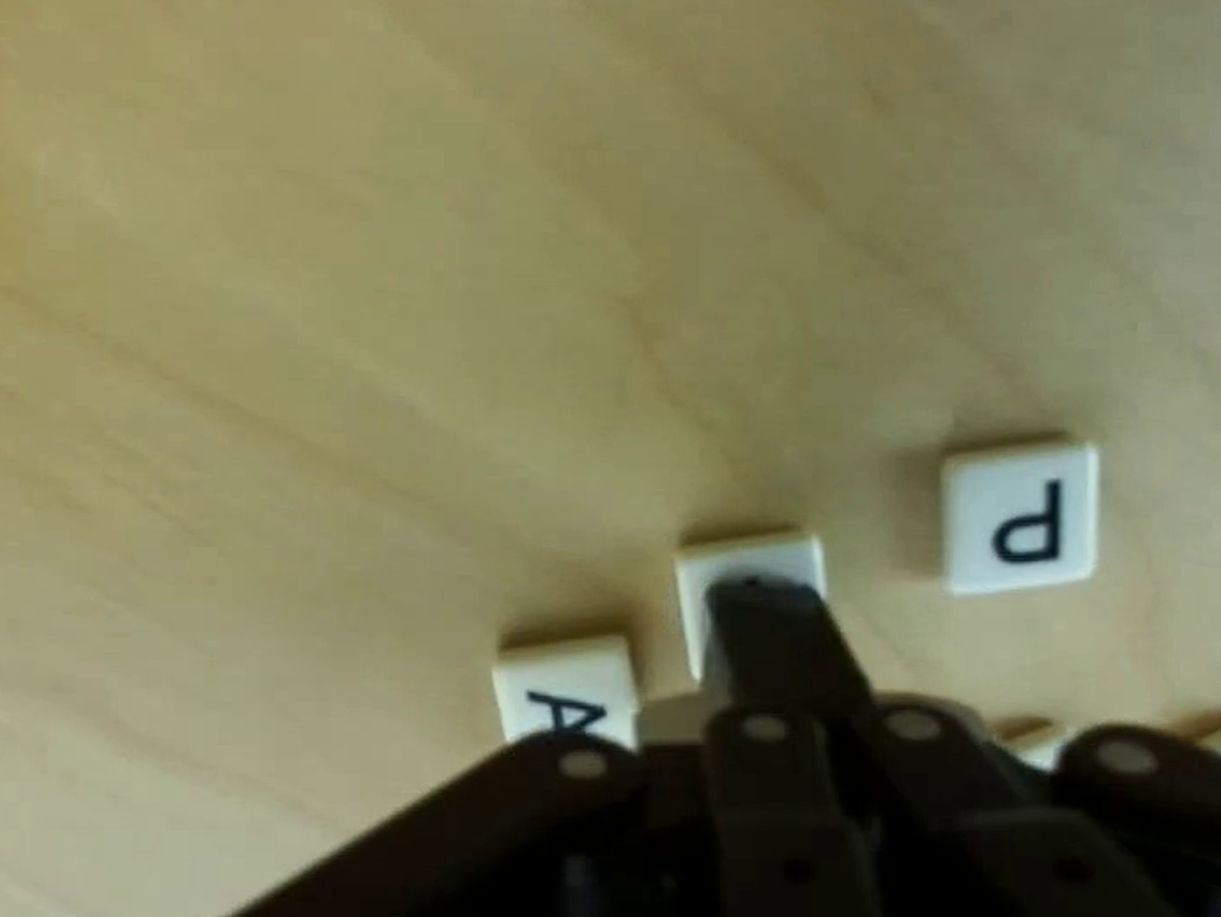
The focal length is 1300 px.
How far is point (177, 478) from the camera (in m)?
0.169
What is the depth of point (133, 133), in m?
0.151
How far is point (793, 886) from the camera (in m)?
0.096
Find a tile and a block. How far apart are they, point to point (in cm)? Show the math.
Tile: at (784, 554), depth ≈ 16.9 cm
Block: at (1020, 489), depth ≈ 16.3 cm
Offset across the image ≈ 3.0 cm
Depth offset = 16.9 - 16.3 = 0.6 cm
Total distance = sqrt(offset across the image^2 + depth offset^2) = sqrt(3.0^2 + 0.6^2) = 3.1 cm
